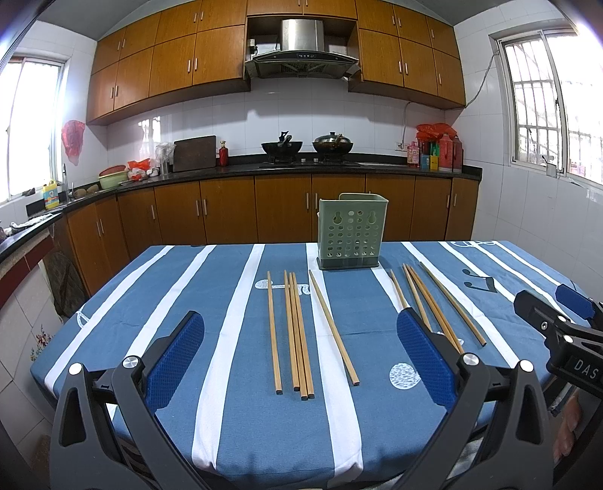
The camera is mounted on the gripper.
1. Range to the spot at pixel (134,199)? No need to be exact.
1.40 m
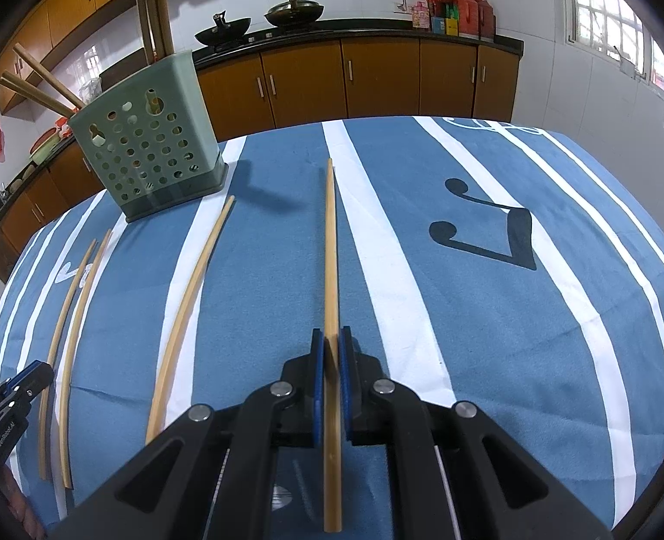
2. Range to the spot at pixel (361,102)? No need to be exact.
1.18 m
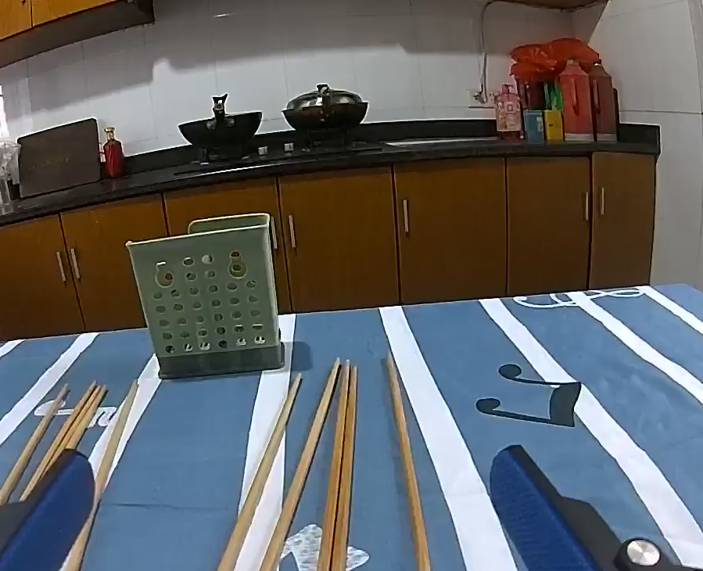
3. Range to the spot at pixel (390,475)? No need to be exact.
0.31 m
